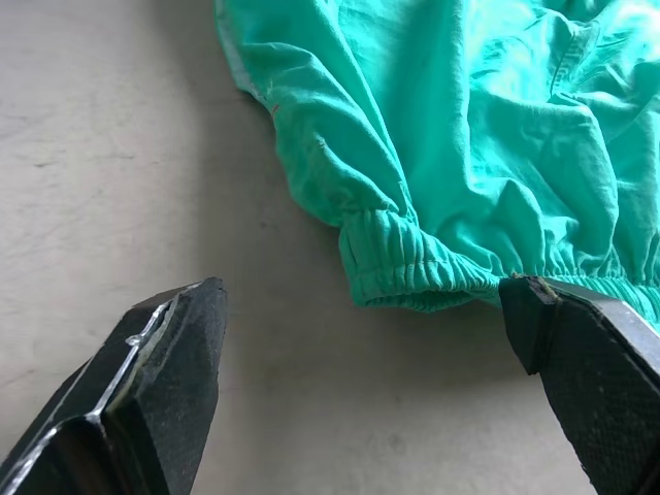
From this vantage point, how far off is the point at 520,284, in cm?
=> It's 9.1 cm away.
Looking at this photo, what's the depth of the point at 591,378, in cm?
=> 7.0 cm from the camera.
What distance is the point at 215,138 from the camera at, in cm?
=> Close to 15.9 cm.
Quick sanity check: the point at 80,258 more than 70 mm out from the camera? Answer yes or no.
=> Yes
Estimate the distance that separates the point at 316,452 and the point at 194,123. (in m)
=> Just about 0.128 m.
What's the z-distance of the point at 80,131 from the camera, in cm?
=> 14.6 cm, roughly.
